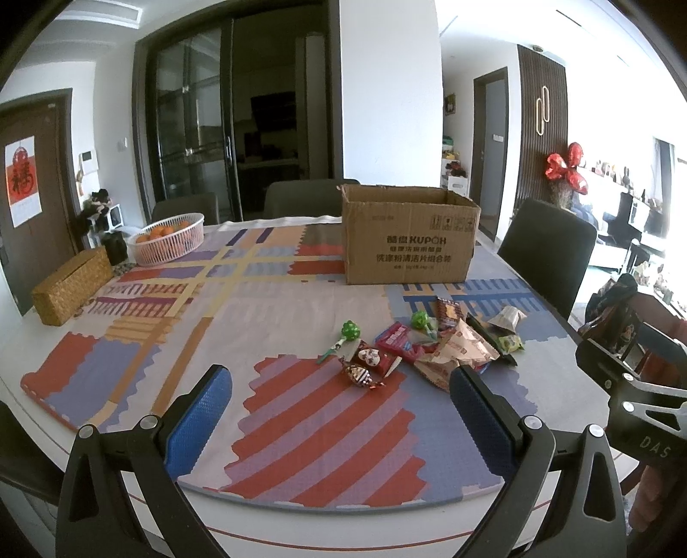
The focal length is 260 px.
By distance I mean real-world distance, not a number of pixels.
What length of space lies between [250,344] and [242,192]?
169.5cm

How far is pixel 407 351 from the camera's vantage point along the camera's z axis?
11.79 inches

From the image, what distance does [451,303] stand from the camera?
390 millimetres

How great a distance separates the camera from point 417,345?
1.003ft

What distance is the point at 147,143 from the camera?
1.35 metres

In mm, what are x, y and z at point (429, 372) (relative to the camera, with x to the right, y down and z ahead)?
(99, 90, 272)

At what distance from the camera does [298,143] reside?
1562mm

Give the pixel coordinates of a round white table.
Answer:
(26, 356)

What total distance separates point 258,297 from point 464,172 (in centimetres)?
377.8

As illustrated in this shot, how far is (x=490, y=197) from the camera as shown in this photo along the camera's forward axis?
2.97 metres

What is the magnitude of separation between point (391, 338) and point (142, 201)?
2134mm

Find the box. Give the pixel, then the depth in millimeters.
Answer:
(408, 234), 403 millimeters

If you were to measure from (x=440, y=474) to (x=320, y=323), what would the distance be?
25.3cm

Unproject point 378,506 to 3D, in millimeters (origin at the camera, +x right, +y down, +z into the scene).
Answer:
(31, 175, 161)

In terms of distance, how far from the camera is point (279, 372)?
0.967 feet

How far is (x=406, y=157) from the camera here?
4.495ft

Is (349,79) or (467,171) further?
(467,171)

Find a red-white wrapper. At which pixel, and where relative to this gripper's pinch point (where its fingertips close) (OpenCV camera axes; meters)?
(372, 359), offset (0.036, 0.040, 0.157)

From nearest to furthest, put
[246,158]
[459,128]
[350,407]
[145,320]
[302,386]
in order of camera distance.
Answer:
[350,407], [302,386], [145,320], [246,158], [459,128]

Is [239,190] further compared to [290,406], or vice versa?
[239,190]

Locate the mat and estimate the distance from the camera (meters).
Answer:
[301,429], 0.230 meters
